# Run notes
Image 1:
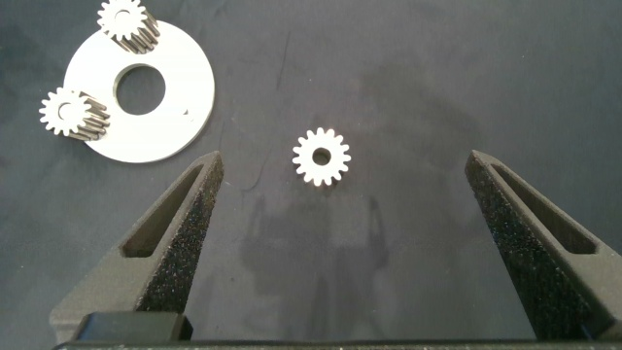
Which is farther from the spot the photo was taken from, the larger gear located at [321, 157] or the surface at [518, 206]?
the larger gear located at [321, 157]
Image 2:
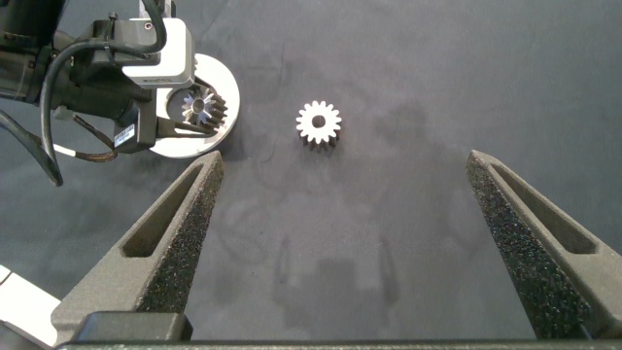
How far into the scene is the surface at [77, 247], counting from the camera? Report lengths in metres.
0.36 metres
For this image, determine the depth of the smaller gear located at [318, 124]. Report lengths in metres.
0.36 metres
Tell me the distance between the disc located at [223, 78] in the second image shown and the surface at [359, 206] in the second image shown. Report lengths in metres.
0.23 metres
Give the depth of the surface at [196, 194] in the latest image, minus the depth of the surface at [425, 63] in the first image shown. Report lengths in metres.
-0.21 metres
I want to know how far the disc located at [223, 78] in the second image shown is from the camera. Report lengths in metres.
0.39 metres
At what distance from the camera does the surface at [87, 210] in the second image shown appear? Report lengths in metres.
0.37 metres
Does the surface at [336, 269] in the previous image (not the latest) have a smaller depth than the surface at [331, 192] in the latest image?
yes
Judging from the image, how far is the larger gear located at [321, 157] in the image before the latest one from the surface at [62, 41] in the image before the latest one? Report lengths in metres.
0.28 metres
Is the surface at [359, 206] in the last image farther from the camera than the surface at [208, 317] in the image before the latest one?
yes
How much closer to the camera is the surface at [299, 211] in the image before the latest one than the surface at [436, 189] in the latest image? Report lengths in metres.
0.06 metres
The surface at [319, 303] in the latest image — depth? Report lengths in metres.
0.33 metres
